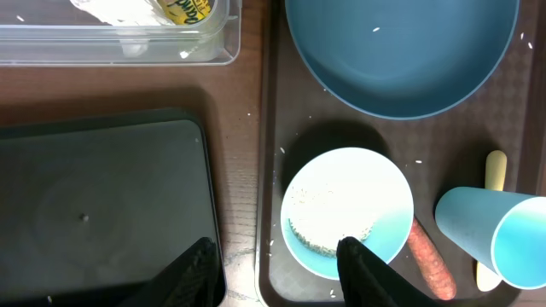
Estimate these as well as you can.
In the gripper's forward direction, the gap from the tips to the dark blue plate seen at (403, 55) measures 22.1 centimeters.
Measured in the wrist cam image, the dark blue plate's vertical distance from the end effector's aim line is 3.9 centimeters up.
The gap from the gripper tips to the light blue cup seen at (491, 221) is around 21.4 centimeters.
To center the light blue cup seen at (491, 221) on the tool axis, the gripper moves 17.3 centimeters to the right and 7.2 centimeters down.
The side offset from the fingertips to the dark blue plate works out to 12.8 centimeters to the right.
